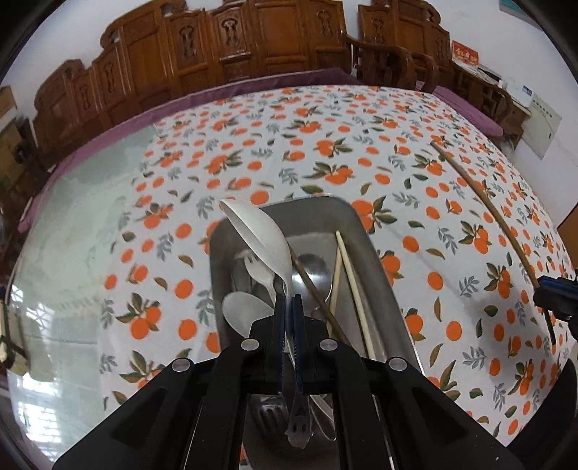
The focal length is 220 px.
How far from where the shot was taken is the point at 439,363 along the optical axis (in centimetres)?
15.0

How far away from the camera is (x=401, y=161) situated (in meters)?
0.293

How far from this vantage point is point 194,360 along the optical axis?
0.169 metres

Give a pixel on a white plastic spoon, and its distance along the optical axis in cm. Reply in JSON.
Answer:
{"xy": [260, 231], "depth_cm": 11.4}

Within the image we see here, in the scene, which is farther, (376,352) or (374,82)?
(374,82)

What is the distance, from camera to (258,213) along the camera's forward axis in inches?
4.58

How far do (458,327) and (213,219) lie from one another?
296 mm

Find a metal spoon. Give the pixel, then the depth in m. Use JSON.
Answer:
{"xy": [318, 271], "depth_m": 0.206}

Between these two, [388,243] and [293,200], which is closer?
[293,200]

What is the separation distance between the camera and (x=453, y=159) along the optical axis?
302 mm

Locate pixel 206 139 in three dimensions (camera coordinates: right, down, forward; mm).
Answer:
(-150, -195, 354)

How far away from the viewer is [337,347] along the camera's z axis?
0.254 ft

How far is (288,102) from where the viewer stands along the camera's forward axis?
16.44 inches

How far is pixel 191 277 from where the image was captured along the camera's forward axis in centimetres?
21.2

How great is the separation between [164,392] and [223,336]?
0.086 m

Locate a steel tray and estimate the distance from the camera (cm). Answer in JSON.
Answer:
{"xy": [361, 246], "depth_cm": 18.1}

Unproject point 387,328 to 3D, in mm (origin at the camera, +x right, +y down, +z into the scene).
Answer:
(79, 66, 157)

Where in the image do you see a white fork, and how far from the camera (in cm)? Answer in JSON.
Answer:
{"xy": [258, 269], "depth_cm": 19.0}

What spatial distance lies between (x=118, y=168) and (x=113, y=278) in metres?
0.286

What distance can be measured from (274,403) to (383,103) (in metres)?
0.590

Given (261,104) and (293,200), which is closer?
(293,200)
